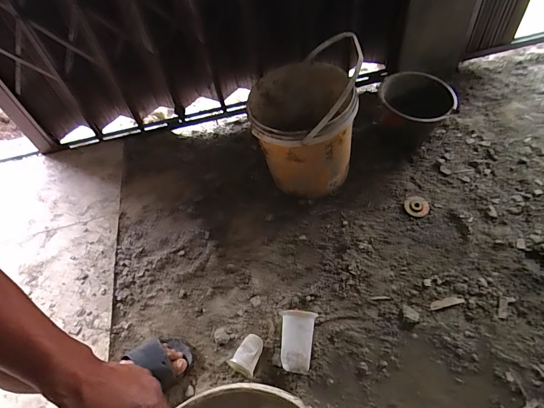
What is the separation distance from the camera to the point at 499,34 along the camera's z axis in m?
1.49

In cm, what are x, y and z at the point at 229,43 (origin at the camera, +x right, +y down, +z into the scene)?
(-14.7, -55.0, 119.4)

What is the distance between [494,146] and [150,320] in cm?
123.7

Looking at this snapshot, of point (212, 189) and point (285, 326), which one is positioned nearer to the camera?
point (285, 326)

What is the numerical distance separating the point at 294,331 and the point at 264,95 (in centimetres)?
67.5

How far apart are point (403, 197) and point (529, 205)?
355 mm

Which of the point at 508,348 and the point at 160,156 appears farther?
the point at 160,156

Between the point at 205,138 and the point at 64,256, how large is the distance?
2.142 feet

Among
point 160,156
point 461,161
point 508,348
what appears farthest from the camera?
point 160,156

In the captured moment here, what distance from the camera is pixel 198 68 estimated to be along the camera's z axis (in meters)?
1.21

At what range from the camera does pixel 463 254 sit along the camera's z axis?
0.96 m

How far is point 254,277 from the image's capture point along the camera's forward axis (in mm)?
980

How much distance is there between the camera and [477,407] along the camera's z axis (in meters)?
0.74

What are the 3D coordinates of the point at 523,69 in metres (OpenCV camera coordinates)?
(1.084, -0.579, 1.503)

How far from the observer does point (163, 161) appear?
1288 millimetres

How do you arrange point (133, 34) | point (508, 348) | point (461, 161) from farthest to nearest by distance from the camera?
point (461, 161)
point (133, 34)
point (508, 348)

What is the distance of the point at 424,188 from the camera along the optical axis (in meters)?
1.12

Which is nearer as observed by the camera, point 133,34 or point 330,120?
point 330,120

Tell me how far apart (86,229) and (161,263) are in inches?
11.48

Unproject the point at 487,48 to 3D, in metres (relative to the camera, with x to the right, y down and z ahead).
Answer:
(0.937, -0.675, 1.516)

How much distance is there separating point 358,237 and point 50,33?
1.08 m

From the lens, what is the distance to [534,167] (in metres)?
1.13

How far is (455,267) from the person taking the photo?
941 mm
